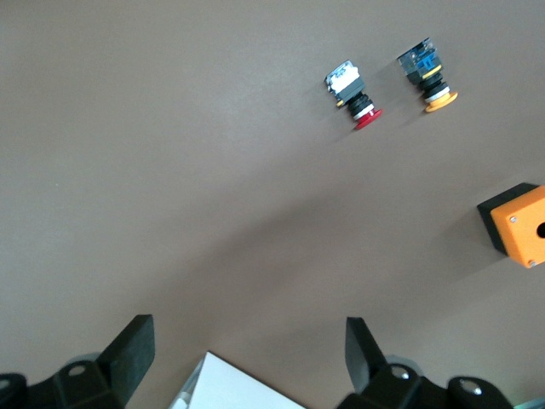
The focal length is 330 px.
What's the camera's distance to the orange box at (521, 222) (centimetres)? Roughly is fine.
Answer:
40 cm
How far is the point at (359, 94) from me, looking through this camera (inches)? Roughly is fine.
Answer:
16 in
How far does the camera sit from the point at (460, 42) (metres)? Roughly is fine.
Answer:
0.41 m
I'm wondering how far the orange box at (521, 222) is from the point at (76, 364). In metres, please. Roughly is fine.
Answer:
0.47 m
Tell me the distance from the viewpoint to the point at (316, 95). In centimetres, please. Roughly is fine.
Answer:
43 cm
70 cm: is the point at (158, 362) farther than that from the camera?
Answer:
No
